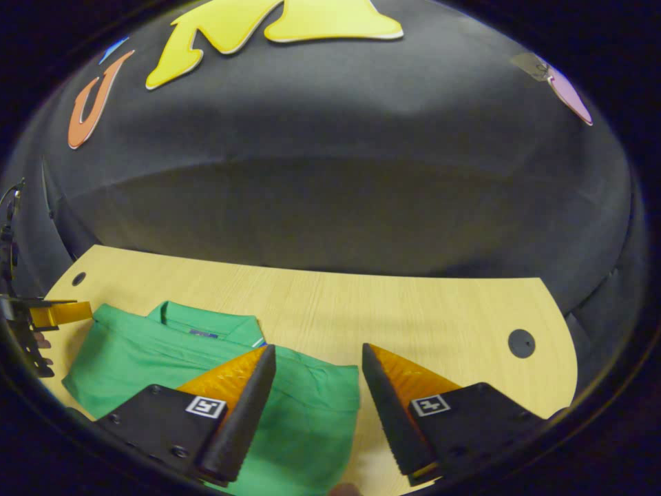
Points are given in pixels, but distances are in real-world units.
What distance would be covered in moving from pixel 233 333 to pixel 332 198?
207 millimetres

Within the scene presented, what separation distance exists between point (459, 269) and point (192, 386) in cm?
35.8

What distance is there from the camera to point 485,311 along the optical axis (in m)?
0.243

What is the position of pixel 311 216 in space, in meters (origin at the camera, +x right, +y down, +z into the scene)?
(-0.022, -0.043, 0.263)

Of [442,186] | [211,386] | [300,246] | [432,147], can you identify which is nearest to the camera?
[211,386]

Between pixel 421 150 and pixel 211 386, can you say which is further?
pixel 421 150

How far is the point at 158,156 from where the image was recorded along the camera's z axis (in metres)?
0.208

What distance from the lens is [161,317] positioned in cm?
21.6

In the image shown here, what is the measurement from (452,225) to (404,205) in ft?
0.244

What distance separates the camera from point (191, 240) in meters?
0.310

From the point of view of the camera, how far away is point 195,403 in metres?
0.054

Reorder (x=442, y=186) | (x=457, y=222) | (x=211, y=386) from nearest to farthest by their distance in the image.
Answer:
(x=211, y=386) → (x=442, y=186) → (x=457, y=222)

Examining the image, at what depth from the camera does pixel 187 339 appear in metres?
0.201

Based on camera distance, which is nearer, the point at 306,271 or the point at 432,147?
the point at 432,147

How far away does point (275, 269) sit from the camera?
325 mm

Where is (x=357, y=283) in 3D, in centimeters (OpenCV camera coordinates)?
(3.7, 5.5, 30.1)

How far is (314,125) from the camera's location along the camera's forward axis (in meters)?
0.186

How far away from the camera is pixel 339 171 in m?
0.220

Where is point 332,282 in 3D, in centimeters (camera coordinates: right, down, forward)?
(0.4, 5.3, 30.3)

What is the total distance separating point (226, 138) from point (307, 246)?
18.9cm

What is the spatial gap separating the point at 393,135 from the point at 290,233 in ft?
0.606

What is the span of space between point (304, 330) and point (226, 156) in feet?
0.796

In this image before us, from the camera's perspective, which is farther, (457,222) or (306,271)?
(306,271)
